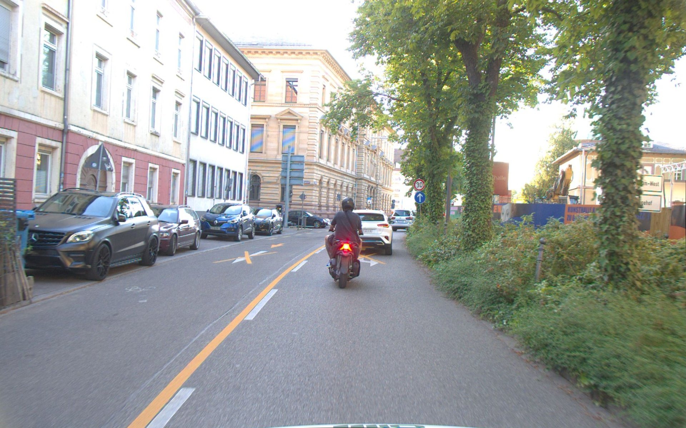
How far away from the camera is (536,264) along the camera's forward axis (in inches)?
364

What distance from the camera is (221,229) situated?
24.8 m

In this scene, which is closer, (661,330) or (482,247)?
(661,330)

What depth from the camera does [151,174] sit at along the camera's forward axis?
2720 centimetres

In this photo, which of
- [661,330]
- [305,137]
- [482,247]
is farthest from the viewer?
[305,137]

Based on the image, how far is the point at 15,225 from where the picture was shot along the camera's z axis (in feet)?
27.5

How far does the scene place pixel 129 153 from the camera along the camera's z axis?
78.6ft

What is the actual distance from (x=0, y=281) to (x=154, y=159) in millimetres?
19883

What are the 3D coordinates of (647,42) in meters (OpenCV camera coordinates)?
(3.16, -1.70, 6.11)

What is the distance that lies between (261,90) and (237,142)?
56.1 feet

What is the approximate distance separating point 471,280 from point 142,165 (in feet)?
67.0

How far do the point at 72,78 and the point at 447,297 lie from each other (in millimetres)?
15264

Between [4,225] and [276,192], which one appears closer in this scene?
[4,225]

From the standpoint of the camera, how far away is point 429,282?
39.7 ft

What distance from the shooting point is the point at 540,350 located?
19.6 ft

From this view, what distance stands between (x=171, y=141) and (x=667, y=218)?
73.5 ft

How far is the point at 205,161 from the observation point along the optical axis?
3540 centimetres

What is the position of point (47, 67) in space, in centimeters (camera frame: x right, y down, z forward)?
(-961, -436, 1843)

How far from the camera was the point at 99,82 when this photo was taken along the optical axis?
2150cm

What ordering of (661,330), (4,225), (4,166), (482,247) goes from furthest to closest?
1. (4,166)
2. (482,247)
3. (4,225)
4. (661,330)

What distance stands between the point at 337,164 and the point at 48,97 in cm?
5001

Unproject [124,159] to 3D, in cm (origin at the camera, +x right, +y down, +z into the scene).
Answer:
(-916, -198, 2354)

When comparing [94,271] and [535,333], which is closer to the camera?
[535,333]
